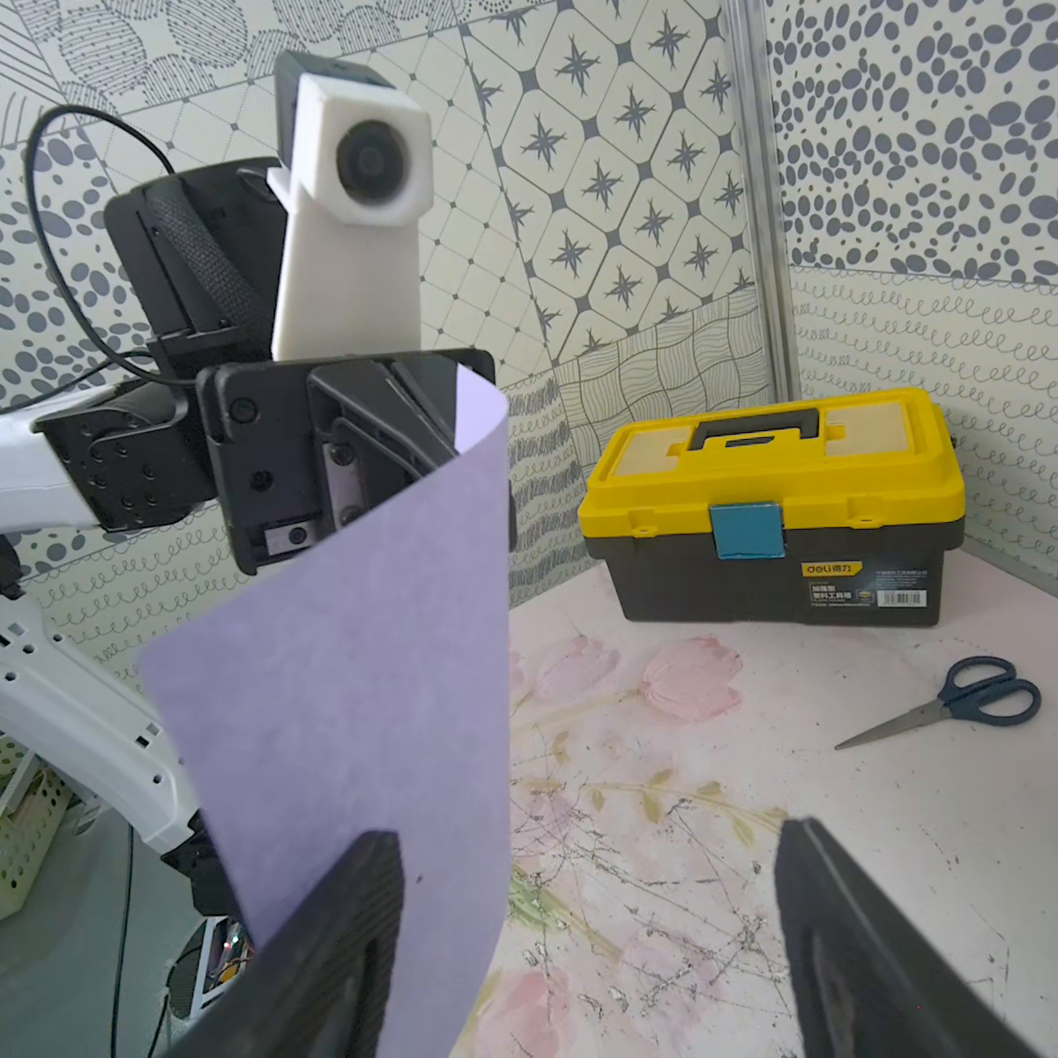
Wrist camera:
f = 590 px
End to end, the yellow toolbox at (788, 512) spans about 35.0 cm.
The distance from the camera to the yellow toolbox at (788, 512) is 54.6 cm.
Seen from the camera, the scissors at (964, 699) lies at a depth of 50.4 cm.
